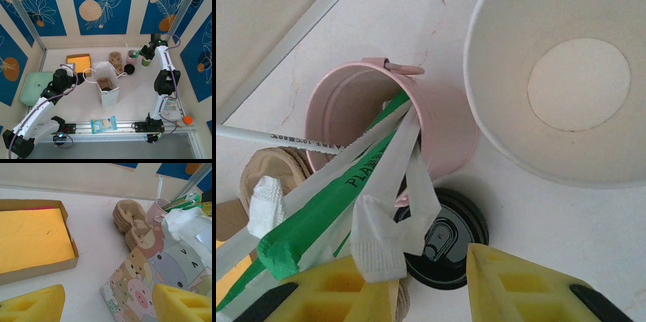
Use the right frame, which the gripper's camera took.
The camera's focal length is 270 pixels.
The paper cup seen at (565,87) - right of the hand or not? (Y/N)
Y.
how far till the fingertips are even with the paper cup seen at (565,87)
11.4 centimeters.
